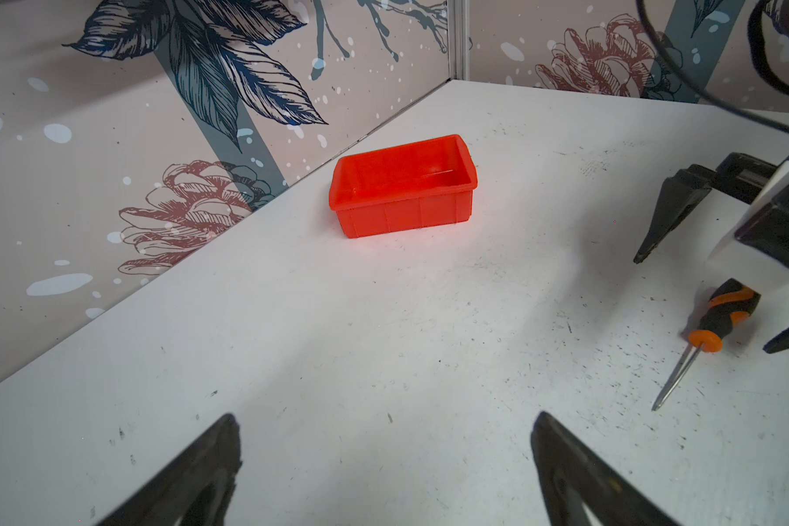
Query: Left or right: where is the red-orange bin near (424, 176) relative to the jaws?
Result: Right, no doubt.
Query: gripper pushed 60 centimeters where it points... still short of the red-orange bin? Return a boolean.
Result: false
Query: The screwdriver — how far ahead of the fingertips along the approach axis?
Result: 13.3 centimeters.
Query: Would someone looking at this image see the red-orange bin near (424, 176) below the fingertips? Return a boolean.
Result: False.
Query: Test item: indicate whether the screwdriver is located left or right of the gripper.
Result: My answer: right.
